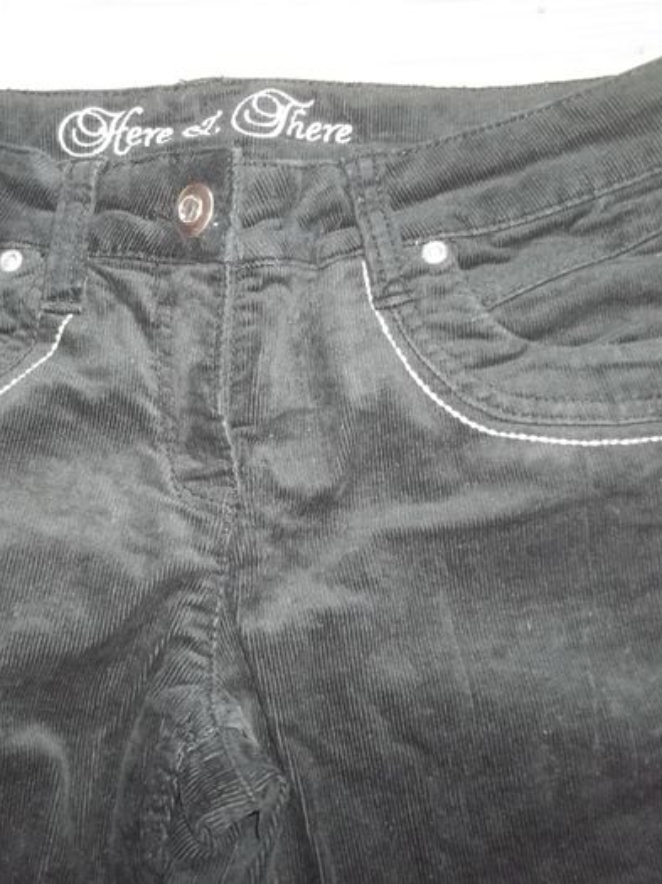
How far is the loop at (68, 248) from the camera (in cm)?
40.3
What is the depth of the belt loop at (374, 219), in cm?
40.5
